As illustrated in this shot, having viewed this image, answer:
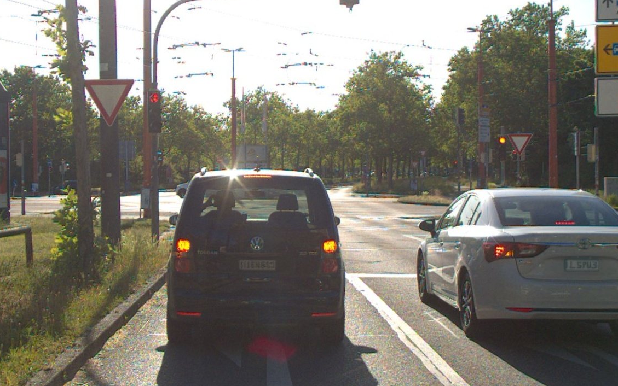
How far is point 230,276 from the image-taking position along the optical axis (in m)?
7.98

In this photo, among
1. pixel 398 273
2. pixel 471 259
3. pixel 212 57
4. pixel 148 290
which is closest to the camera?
pixel 471 259

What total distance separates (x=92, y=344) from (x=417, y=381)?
112 inches

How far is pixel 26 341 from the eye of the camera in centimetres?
733

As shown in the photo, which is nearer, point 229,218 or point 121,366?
point 121,366

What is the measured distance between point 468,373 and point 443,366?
233mm

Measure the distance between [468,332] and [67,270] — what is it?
4930 millimetres

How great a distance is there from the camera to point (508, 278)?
27.5ft

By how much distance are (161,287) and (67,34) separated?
3649 millimetres

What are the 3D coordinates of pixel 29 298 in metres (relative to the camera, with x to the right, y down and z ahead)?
(-2.95, 1.06, 9.24)

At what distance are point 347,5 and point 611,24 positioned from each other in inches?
363

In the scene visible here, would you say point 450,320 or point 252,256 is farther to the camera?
point 450,320

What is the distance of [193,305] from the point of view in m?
7.92

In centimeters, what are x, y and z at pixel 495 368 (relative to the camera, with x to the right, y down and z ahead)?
(155, 140, 746)

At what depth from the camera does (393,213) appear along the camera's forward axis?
41849 millimetres

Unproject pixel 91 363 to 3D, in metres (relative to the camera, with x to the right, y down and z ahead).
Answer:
(-1.81, 1.35, 7.29)

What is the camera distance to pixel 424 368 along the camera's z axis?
7.47m

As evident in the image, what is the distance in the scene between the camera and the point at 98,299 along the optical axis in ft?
33.0

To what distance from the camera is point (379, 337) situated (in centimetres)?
896

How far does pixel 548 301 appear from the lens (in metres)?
8.25

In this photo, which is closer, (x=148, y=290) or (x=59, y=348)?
(x=59, y=348)

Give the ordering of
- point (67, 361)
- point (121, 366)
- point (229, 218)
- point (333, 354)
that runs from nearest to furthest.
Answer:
point (67, 361) → point (121, 366) → point (333, 354) → point (229, 218)

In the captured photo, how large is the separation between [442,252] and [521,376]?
3.47 metres
